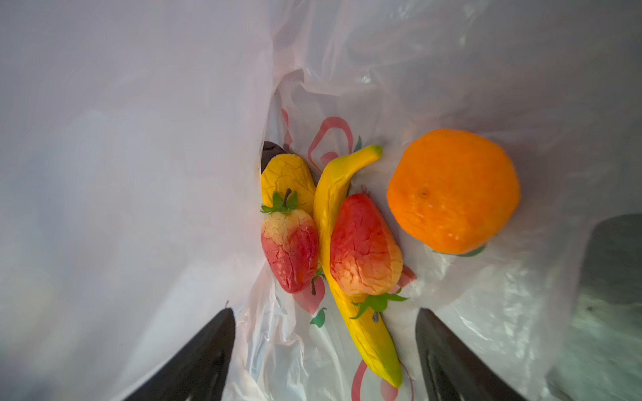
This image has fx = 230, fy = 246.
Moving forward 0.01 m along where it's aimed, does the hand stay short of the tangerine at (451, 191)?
Yes
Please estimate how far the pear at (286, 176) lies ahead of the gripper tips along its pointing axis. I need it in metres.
0.150 m
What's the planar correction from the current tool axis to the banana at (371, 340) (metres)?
Right by 0.038 m / down by 0.091 m
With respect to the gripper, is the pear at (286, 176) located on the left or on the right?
Left
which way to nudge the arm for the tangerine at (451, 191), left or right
Right
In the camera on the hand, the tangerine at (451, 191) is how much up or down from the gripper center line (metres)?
Up by 0.045 m
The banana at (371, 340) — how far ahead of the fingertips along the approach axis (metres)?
0.052 m
